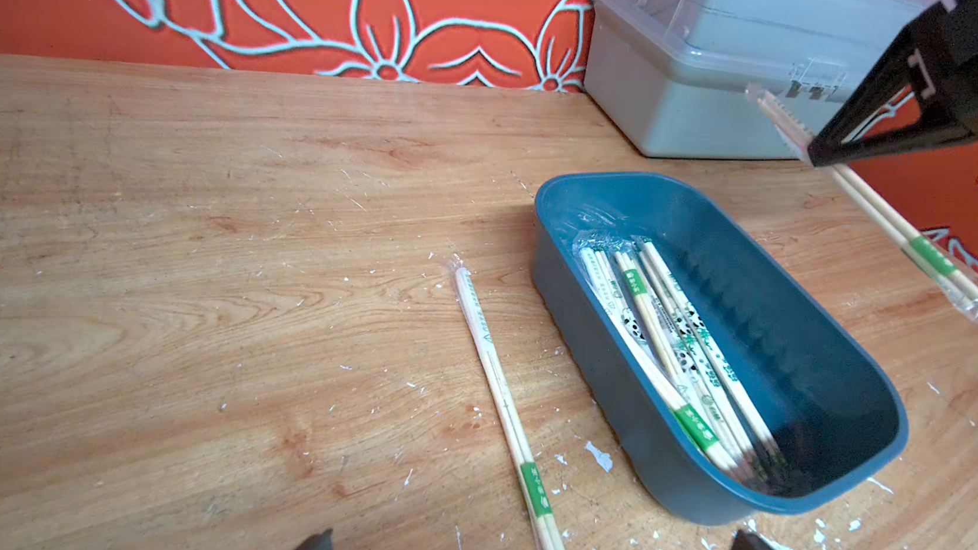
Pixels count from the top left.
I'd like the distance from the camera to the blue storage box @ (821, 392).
27 cm.
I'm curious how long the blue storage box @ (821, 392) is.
25 cm.
